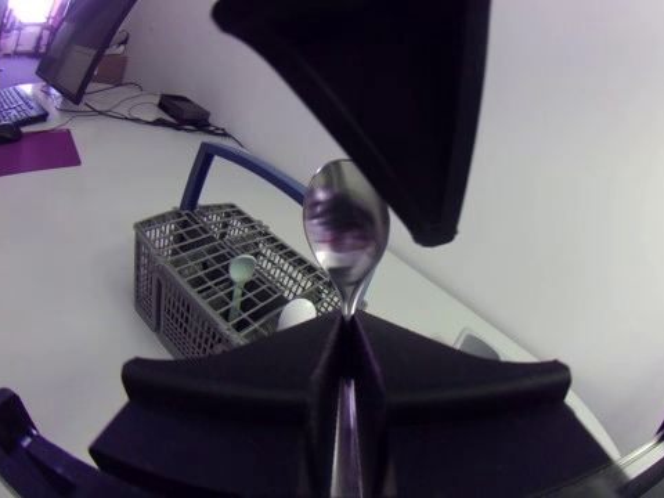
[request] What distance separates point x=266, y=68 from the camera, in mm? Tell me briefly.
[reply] In camera coordinates, point x=266, y=68 has a depth of 878 millimetres.
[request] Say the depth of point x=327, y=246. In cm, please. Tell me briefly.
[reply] Point x=327, y=246 appears at a camera distance of 10.3 centimetres.
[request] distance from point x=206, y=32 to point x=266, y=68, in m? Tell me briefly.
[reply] The distance of point x=206, y=32 from point x=266, y=68 is about 0.475 metres.
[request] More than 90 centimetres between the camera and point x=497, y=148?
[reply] no
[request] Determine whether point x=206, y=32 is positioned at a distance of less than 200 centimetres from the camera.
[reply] yes
